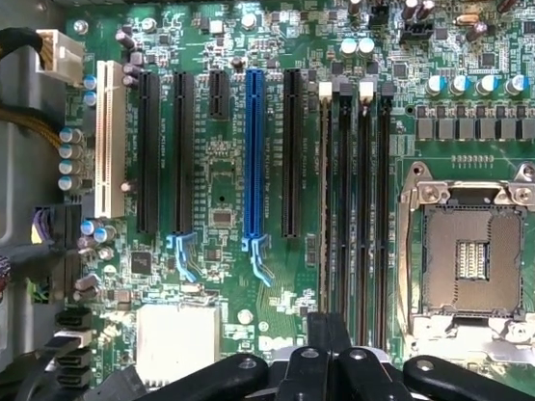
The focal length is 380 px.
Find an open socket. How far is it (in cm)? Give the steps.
Pixel: (474, 257)
Opposite edges: (473, 181), (473, 357)
Span in pixels = 357 - 181 = 176 px
Real span ~ 9.0 cm
Distance = focal length * real span / span in pixels = 380 * 9.0 / 176 = 19.4 cm
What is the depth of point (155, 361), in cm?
20.9
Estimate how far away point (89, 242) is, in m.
0.211
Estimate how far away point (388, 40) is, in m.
0.205
